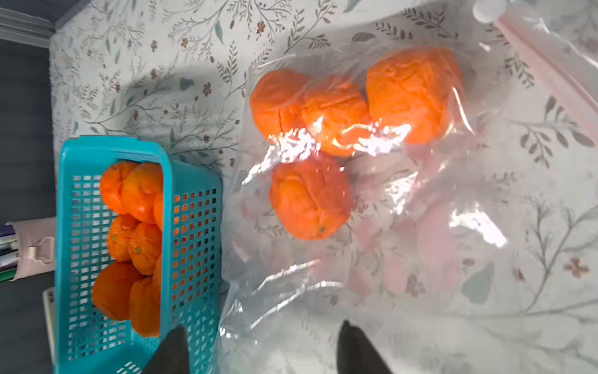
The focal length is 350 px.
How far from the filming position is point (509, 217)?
0.27 metres

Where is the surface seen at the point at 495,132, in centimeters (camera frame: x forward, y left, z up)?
(27.3, -14.5, 3.9)

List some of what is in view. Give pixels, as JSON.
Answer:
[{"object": "white slider", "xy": [490, 5]}, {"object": "teal basket", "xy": [136, 154]}]

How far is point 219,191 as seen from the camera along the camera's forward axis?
1.393 ft

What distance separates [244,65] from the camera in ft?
1.33

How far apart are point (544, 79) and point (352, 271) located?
0.21 meters

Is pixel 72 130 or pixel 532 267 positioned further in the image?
pixel 72 130

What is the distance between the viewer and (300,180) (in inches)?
11.82

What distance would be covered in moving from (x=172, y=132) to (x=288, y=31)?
22.8cm

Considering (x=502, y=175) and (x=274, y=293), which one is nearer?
(x=502, y=175)

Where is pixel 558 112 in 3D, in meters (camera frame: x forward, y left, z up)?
(0.252, -0.176, 0.049)

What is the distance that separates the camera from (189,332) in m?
0.39

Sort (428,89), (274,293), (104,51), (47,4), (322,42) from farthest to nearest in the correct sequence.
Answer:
(47,4)
(104,51)
(274,293)
(322,42)
(428,89)

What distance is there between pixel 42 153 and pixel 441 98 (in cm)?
83.5

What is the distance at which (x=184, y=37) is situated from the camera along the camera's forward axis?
0.46 metres

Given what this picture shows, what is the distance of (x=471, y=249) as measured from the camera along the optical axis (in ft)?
0.95

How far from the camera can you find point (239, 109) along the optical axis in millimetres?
414

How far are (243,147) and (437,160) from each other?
21.6cm
